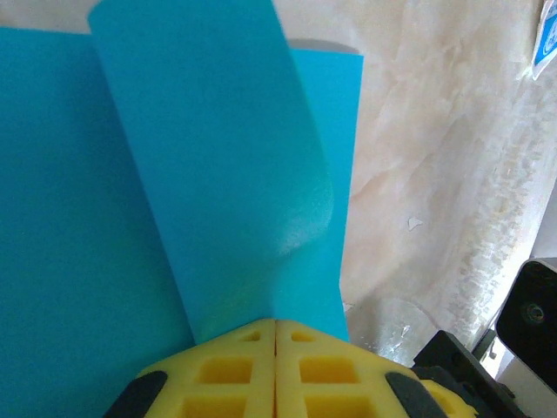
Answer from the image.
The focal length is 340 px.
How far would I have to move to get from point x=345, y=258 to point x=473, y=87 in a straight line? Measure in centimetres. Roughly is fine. Just about 11 centimetres.
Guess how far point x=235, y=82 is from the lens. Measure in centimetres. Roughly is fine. Depth: 6 centimetres.
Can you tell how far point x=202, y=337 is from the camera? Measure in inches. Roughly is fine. The depth is 3 inches.
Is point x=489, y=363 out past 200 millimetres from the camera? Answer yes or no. Yes
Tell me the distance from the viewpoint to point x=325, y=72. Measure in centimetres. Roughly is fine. Looks like 8 centimetres.
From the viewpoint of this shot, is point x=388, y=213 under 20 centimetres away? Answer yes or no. Yes
